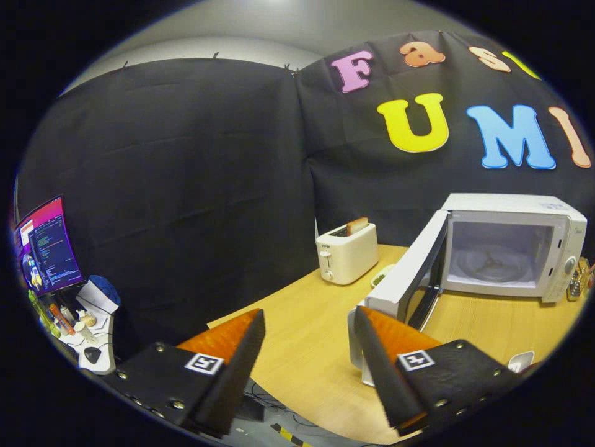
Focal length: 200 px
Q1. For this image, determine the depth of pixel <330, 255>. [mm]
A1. Close to 566 millimeters.

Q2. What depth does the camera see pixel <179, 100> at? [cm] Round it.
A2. Close to 62 centimeters.

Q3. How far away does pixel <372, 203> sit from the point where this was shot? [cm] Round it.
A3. The camera is 90 centimeters from pixel <372, 203>.

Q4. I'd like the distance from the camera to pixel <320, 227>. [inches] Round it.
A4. Close to 46 inches.

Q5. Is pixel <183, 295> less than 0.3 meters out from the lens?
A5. no

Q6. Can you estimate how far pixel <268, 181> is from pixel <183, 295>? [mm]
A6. They're about 703 millimeters apart.

